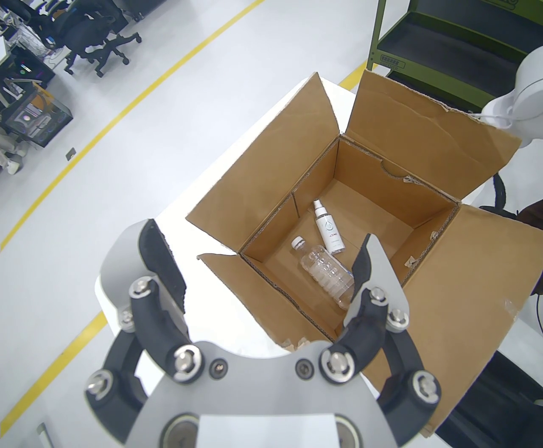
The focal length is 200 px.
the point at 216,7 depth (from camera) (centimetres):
206
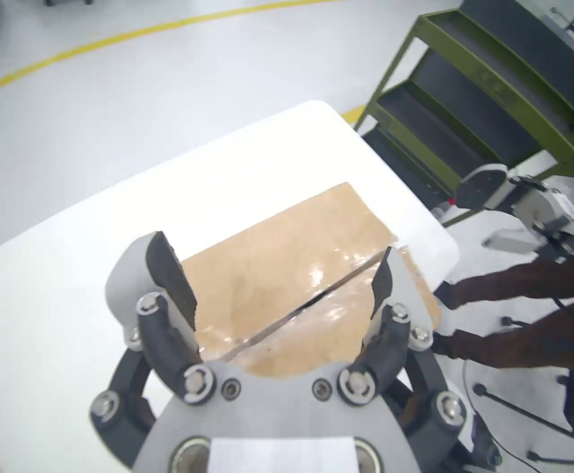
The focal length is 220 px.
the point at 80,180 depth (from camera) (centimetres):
105
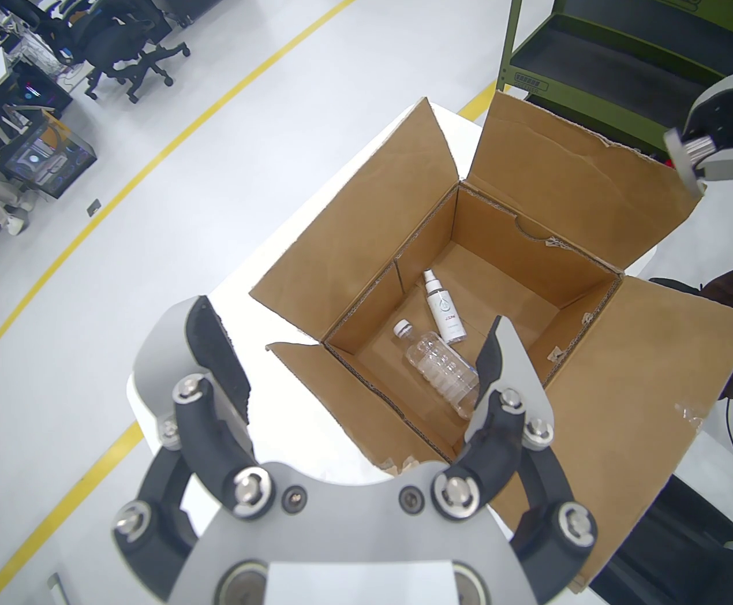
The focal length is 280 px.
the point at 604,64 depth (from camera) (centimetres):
81
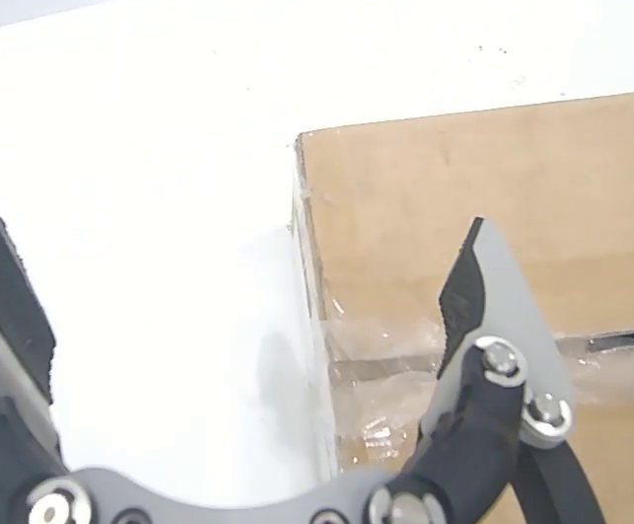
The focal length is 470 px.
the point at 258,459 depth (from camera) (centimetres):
37
